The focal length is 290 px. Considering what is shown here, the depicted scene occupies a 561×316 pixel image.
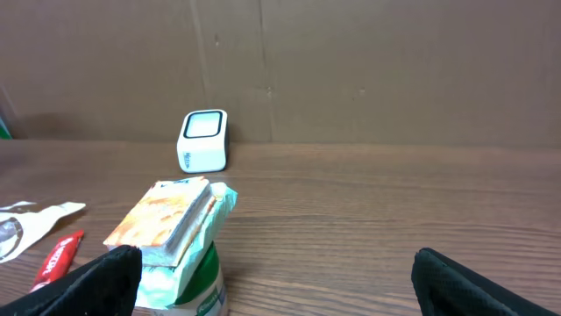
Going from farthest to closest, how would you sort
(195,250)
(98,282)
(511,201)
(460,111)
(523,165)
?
1. (460,111)
2. (523,165)
3. (511,201)
4. (195,250)
5. (98,282)

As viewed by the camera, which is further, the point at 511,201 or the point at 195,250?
the point at 511,201

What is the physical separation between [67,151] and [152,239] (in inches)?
26.98

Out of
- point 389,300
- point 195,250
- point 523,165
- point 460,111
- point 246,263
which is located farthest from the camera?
point 460,111

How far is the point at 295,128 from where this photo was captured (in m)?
0.627

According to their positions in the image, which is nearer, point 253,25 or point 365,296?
point 365,296

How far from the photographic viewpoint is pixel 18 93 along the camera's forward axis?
30.36 inches

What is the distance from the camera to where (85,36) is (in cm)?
64.5

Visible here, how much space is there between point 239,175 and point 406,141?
0.345m

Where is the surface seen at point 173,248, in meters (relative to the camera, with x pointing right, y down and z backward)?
(-0.072, 0.063, -0.194)

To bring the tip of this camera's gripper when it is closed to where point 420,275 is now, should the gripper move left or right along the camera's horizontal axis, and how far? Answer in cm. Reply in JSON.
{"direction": "right", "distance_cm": 4.6}

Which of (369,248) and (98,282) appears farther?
(369,248)

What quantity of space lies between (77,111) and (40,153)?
0.136 metres

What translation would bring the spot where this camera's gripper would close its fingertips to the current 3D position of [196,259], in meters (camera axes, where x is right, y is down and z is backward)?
(-0.060, 0.041, -0.117)

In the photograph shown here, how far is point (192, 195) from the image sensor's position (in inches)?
8.90

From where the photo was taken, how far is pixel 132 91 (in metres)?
0.683

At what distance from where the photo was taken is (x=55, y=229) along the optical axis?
1.364ft

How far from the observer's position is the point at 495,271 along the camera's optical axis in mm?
293

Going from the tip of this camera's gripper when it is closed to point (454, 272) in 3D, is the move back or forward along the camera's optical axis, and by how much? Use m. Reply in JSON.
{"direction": "back", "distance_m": 0.021}

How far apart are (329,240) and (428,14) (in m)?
0.411

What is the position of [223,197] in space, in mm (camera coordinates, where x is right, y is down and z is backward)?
(-51, 38, -263)

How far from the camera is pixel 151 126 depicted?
0.718m

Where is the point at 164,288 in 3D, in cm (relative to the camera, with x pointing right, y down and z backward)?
(-7.6, 8.8, -18.9)

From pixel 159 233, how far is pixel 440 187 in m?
0.411

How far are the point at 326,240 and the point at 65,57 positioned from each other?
0.749 meters

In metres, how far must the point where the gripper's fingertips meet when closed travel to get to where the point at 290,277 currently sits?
0.235

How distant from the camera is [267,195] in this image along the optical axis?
0.457 meters
